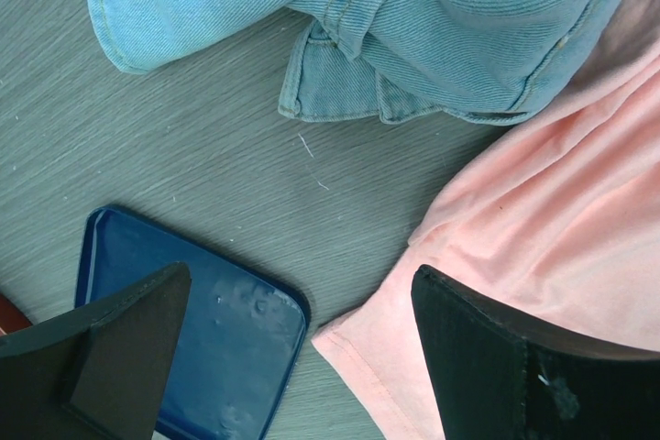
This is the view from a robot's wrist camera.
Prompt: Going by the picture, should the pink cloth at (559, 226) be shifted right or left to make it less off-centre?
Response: Left

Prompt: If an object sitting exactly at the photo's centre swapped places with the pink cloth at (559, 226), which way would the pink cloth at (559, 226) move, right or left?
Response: Left

